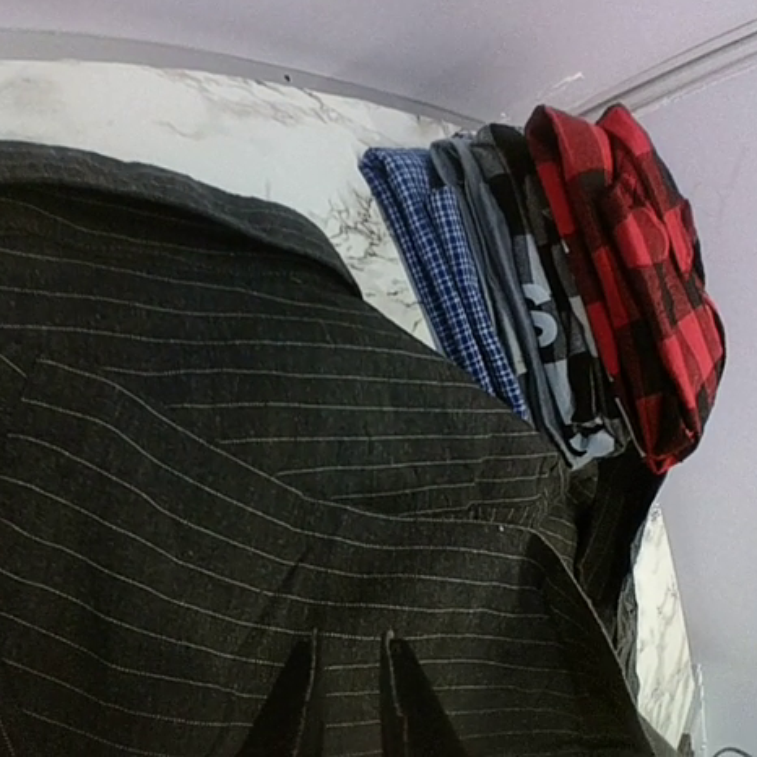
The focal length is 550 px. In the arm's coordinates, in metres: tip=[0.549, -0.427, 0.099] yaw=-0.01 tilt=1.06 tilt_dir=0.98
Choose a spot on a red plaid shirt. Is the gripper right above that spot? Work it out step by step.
Red plaid shirt: pixel (621, 211)
Spot straight below the gripper: (177, 633)
Offset right in the image: about 0.154 m
Offset up in the image: about 0.177 m
Image right, in the arm's axes = (cos(yaw), sin(yaw)) = (cos(-0.01), sin(-0.01)) = (1.000, -0.010)
Image up, in the arm's axes = (-sin(yaw), cos(yaw)) = (0.010, 1.000)
Move = offset right * image right + offset up * image up = 0.154 * (1.000, -0.010) + 0.177 * (0.010, 1.000) = (0.156, 0.175) m
New position = tip + move = (0.549, -0.427) + (0.156, 0.175) = (0.705, -0.252) m
Length of the move = sqrt(0.156^2 + 0.175^2) = 0.234 m
Lined up (within 0.02 m)? 0.234 >= 0.02, so no
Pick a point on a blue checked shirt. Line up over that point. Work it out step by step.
Blue checked shirt: pixel (419, 205)
Spot straight below the gripper: (177, 633)
Offset right in the image: about 0.111 m
Offset up in the image: about 0.205 m
Image right, in the arm's axes = (cos(yaw), sin(yaw)) = (cos(-0.01), sin(-0.01)) = (1.000, -0.010)
Image up, in the arm's axes = (-sin(yaw), cos(yaw)) = (0.010, 1.000)
Move = offset right * image right + offset up * image up = 0.111 * (1.000, -0.010) + 0.205 * (0.010, 1.000) = (0.113, 0.204) m
New position = tip + move = (0.549, -0.427) + (0.113, 0.204) = (0.662, -0.223) m
Length of the move = sqrt(0.113^2 + 0.204^2) = 0.233 m
Lined up already (within 0.02 m)? 0.233 >= 0.02, so no
